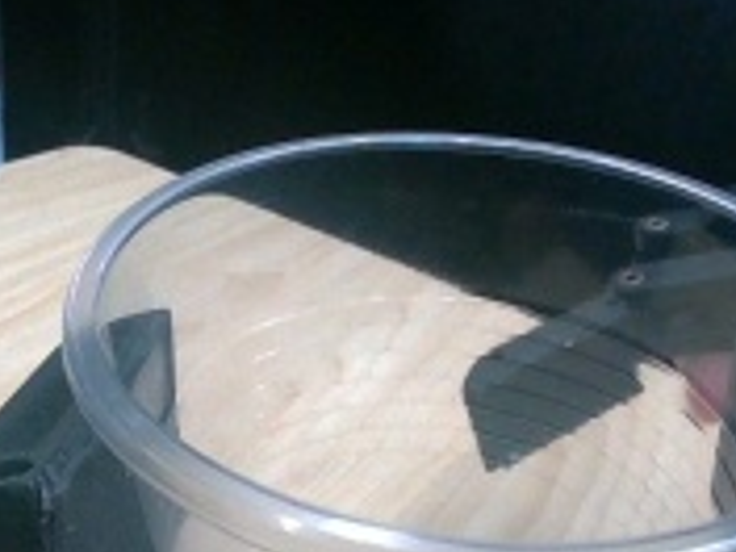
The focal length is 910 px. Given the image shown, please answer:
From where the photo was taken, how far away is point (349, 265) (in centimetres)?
12.2

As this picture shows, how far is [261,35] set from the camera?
1.301 metres

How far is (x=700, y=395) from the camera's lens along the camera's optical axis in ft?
0.328

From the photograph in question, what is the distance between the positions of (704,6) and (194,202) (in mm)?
1076

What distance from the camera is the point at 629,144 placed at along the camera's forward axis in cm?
113.4

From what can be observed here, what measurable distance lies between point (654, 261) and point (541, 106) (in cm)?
109.8

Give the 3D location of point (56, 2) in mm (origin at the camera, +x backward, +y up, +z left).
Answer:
(-1316, 386, 442)

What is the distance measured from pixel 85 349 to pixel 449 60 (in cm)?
117.3

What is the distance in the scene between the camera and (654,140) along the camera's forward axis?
3.674 ft

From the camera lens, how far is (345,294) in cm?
12.3

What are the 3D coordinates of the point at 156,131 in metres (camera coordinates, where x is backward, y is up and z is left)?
(-1.416, 0.219, 0.325)

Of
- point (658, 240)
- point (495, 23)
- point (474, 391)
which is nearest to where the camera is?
point (658, 240)

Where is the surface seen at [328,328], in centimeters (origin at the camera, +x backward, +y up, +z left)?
(-12.4, -0.7, 0.5)

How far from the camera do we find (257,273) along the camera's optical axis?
0.111 m

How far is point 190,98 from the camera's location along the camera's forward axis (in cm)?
137.2

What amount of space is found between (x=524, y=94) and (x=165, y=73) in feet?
1.786

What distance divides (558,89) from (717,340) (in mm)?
1102

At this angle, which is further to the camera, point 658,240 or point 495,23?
point 495,23

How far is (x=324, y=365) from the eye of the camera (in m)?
0.125

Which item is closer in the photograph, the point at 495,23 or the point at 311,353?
the point at 311,353

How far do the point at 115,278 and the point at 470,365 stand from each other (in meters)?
0.060

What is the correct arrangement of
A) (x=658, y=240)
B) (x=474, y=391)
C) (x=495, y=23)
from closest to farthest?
(x=658, y=240)
(x=474, y=391)
(x=495, y=23)
